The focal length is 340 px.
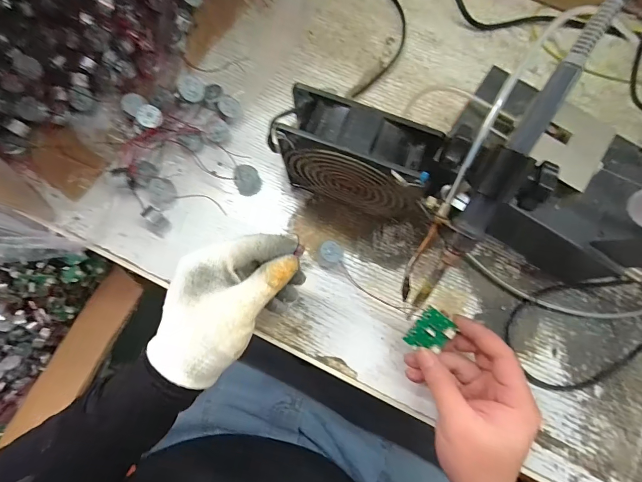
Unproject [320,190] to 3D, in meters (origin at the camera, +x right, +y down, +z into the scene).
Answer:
(-0.001, -0.049, 0.333)

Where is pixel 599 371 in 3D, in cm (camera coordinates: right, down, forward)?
(26.1, 12.2, 32.3)

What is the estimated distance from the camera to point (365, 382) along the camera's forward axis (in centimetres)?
32.3

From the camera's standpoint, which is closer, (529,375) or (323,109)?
(323,109)

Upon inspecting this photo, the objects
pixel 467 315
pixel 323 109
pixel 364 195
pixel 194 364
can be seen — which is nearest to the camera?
pixel 194 364

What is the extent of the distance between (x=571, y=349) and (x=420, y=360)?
0.530 feet

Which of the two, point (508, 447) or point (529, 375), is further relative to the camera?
point (529, 375)

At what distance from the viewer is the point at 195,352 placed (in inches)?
9.21

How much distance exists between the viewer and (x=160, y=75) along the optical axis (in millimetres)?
369

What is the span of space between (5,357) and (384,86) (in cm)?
65.6

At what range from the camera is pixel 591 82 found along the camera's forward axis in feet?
1.28

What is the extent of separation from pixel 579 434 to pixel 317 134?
1.159 ft

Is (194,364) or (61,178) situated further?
(61,178)

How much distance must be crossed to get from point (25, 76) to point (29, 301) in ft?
1.01

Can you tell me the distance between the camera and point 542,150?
277 millimetres

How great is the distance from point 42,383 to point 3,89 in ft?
1.23

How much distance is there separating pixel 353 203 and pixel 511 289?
178 millimetres

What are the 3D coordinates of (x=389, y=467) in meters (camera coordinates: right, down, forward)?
(0.079, 0.263, 0.399)

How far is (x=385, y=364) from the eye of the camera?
32.7 centimetres

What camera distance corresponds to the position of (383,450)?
0.41 metres

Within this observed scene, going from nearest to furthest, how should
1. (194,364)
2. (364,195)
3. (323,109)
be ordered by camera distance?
(194,364) < (323,109) < (364,195)

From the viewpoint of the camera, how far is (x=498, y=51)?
38.6 cm

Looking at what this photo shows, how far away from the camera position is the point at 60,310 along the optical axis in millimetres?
503
